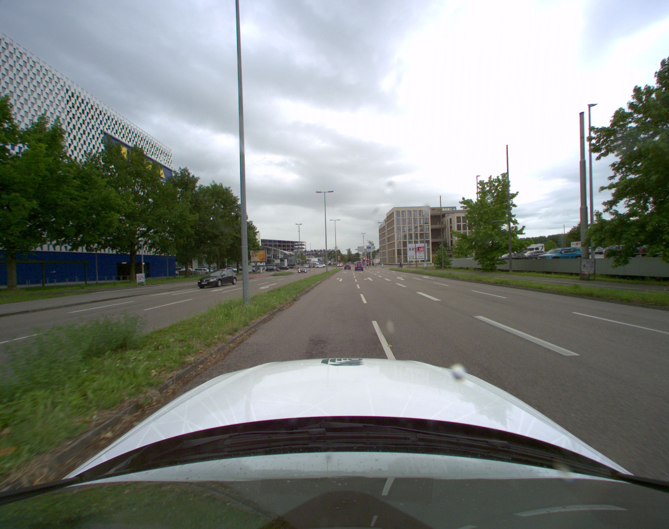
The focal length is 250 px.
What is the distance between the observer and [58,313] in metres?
10.8

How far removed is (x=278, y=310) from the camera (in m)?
8.26

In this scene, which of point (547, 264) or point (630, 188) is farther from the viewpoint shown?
point (547, 264)

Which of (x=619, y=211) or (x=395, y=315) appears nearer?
(x=395, y=315)

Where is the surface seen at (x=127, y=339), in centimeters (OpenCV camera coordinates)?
(-342, 121, 426)

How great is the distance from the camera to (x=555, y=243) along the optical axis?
6857 cm

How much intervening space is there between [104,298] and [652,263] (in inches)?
1427

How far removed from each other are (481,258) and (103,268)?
5508 centimetres

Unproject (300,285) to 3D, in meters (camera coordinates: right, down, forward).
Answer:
(-2.08, 1.29, 15.83)

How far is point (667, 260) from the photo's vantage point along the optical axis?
13.2 metres

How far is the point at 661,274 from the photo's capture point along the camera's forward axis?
16.3 m

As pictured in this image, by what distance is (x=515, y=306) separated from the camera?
8.29 metres

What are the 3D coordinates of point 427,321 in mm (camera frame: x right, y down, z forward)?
(2413, 1462, 6526)

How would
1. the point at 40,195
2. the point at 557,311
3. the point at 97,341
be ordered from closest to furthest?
the point at 97,341
the point at 557,311
the point at 40,195

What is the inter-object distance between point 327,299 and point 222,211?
140 feet

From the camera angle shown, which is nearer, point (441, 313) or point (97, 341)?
point (97, 341)

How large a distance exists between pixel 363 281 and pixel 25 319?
1881 cm

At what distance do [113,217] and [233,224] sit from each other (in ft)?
110

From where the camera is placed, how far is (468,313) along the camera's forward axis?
741 cm

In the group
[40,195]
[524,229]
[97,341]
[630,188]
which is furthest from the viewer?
[524,229]

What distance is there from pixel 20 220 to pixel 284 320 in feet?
75.8

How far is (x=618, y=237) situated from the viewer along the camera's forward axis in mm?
12316

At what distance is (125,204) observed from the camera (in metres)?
22.3
